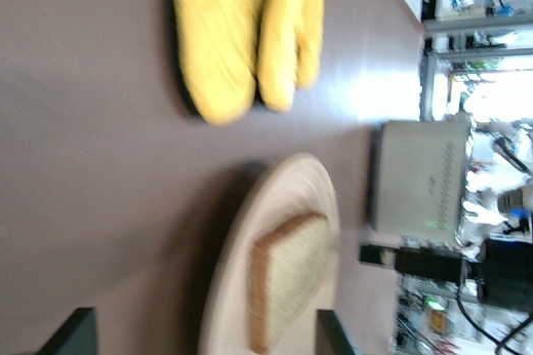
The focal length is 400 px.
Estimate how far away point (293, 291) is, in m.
0.40
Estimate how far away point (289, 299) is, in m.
0.39
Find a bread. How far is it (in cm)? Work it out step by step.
Location: (290, 254)
Opposite edges: (270, 351), (297, 215)
Span in the image = √((297 - 270)² + (351 - 215)²) = 139 px
True span ≈ 13.5 cm
Depth = focal length × true span / span in the image = 400 × 13.5 / 139 = 38.8 cm
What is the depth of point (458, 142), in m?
0.73
